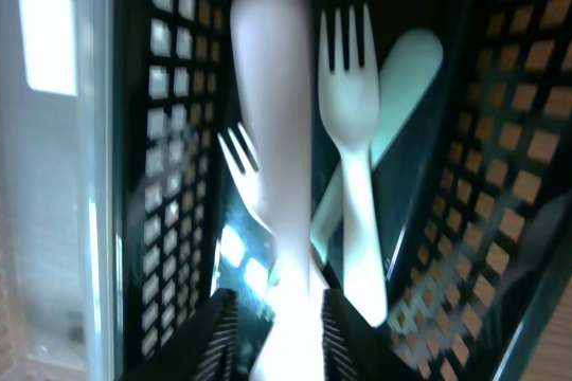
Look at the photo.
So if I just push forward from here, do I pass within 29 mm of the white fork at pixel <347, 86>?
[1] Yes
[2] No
2
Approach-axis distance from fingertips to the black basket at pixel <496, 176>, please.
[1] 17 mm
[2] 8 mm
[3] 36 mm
3
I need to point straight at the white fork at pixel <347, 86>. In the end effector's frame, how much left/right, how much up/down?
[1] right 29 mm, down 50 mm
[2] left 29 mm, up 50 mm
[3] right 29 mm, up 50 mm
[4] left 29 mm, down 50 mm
3
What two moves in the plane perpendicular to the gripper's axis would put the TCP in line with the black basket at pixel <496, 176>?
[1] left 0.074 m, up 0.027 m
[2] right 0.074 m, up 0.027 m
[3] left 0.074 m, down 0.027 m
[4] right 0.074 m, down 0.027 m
2
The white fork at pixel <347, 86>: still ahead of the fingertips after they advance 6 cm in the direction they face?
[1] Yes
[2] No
1
